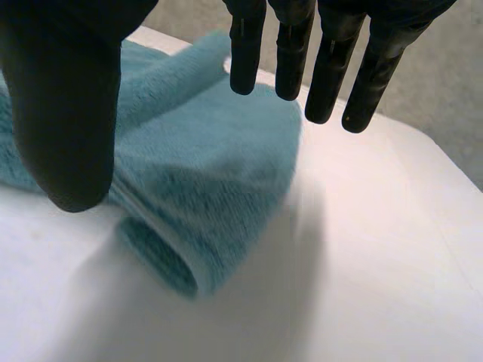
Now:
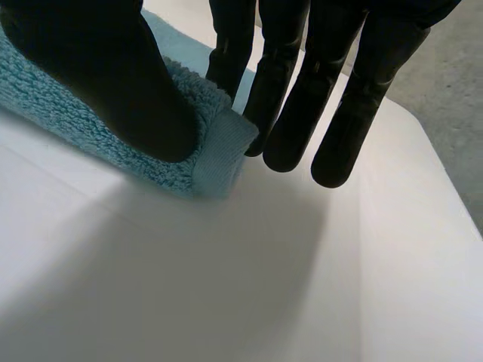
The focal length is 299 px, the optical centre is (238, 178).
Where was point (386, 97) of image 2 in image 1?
[397, 121]
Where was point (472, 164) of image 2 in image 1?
[482, 168]
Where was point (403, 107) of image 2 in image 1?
[413, 127]
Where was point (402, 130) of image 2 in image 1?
[424, 151]
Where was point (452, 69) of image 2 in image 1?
[451, 92]
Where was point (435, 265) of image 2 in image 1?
out of view
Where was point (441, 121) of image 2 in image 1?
[448, 135]
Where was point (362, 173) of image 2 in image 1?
[420, 199]
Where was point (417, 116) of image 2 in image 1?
[427, 133]
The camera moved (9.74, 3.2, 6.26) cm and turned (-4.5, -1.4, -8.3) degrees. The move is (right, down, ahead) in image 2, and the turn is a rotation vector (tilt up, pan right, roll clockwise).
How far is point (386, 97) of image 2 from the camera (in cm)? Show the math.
Same point in image 1: (397, 121)
Lens distortion: small
With the camera's turn undone = (397, 121) rotated by (4.5, 1.4, 8.3) degrees = (418, 120)
Parallax in x = 418 − 386 = 32 px
Pixels from centre = 418 − 238 = 180 px
Depth = (focal length × move right − pixels from centre × move ahead) ÷ parallax = (299 × 9.74 − 180 × 6.26) ÷ 32 = (2912.26 − 1126.8) ÷ 32 = 1785.46 ÷ 32 = 55.8 cm
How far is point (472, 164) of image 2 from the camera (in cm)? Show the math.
Same point in image 1: (482, 168)
Lens distortion: small
With the camera's turn undone = (482, 168) rotated by (4.5, 1.4, 8.3) degrees = (495, 181)
Parallax in x = 495 − 472 = 23 px
Pixels from centre = 495 − 238 = 257 px
Depth = (focal length × move right − pixels from centre × move ahead) ÷ parallax = (299 × 9.74 − 257 × 6.26) ÷ 23 = (2912.26 − 1608.82) ÷ 23 = 1303.44 ÷ 23 = 56.7 cm
